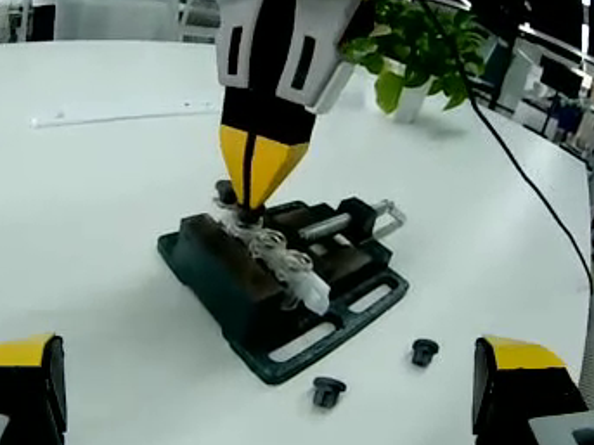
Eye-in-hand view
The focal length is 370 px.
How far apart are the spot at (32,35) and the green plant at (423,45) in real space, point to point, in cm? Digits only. 214.8
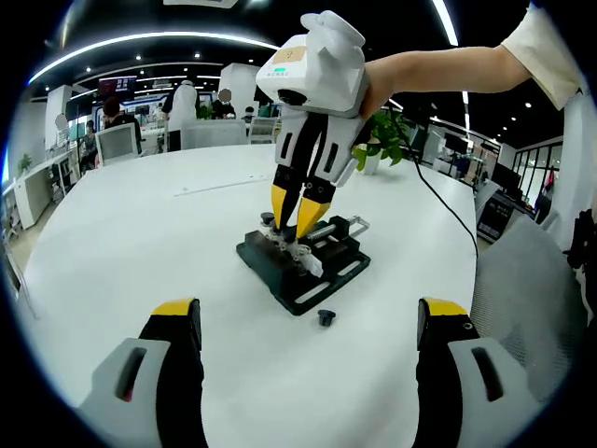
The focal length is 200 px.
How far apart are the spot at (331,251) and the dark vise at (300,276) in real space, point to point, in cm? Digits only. 6.3
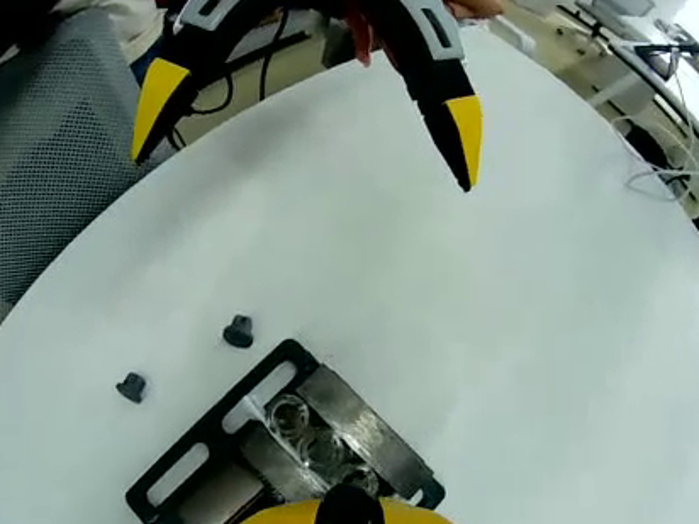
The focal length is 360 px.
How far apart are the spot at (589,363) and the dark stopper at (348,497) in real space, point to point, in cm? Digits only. 22.9
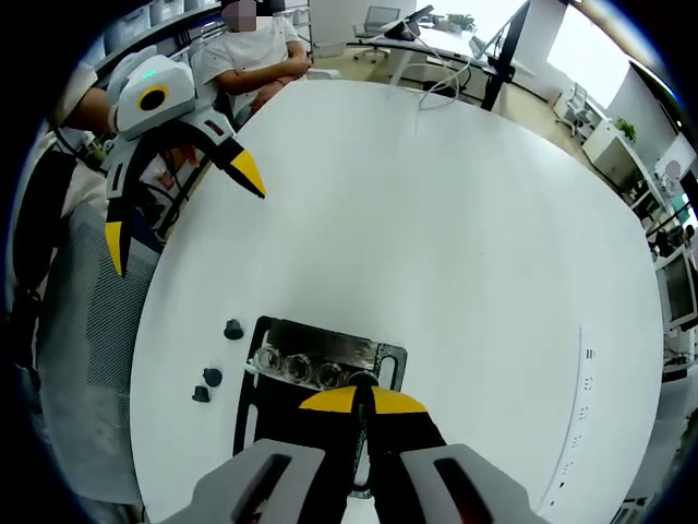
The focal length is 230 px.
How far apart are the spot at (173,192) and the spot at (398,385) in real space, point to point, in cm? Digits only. 155.9
